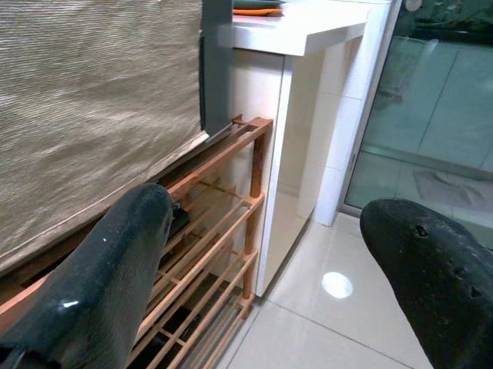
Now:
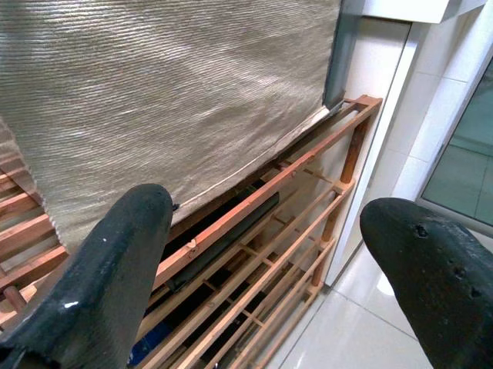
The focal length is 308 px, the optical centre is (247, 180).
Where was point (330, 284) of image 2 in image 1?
[260, 295]
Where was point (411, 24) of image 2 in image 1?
[284, 56]
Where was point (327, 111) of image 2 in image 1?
[207, 136]
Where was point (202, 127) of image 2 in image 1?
[48, 163]
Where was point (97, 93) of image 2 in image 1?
out of view
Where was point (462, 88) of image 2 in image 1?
[358, 105]
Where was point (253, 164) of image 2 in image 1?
[122, 190]
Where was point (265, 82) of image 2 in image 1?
[119, 118]
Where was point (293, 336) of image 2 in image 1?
[228, 351]
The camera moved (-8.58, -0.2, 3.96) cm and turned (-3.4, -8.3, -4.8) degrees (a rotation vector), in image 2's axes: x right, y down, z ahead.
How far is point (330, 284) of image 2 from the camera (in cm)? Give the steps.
Same point in image 1: (260, 295)
Lens distortion: small
Corrected for the turn = (260, 295) rotated by (3.4, 8.3, 4.8) degrees = (296, 279)
Disparity in x = 296 - 330 = -34 px
Pixels from centre = 296 - 247 = 49 px
Depth = (focal length · move right - pixels from centre · move ahead) / disparity = (308 · (-8.58) - 49 · 3.96) / (-34) = (-2642.64 - 194.04) / (-34) = -2836.68 / (-34) = 83.4 cm
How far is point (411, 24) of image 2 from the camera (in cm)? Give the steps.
Same point in image 1: (284, 56)
Lens distortion: small
Corrected for the turn = (284, 56) rotated by (3.4, 8.3, 4.8) degrees = (344, 36)
Disparity in x = 344 - 411 = -67 px
Pixels from centre = 344 - 247 = 97 px
Depth = (focal length · move right - pixels from centre · move ahead) / disparity = (308 · (-8.58) - 97 · 3.96) / (-67) = (-2642.64 - 384.12) / (-67) = -3026.76 / (-67) = 45.2 cm
